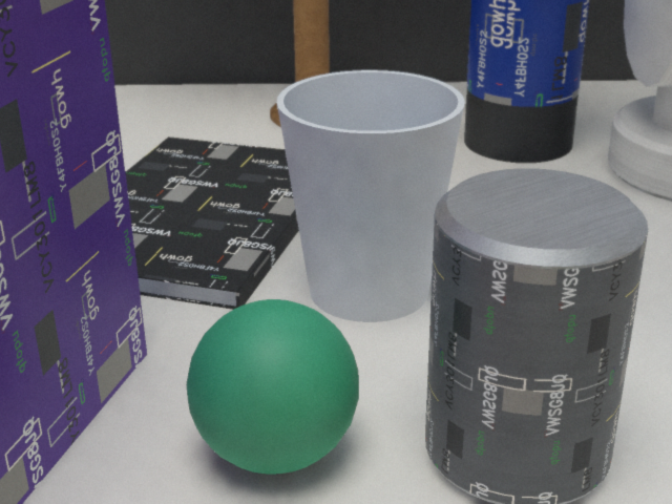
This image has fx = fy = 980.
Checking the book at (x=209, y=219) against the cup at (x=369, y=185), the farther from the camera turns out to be the book.
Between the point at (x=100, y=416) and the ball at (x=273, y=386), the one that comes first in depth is the ball at (x=273, y=386).
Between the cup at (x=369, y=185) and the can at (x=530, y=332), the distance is 0.134 meters.
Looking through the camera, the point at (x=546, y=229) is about 0.326 meters away.
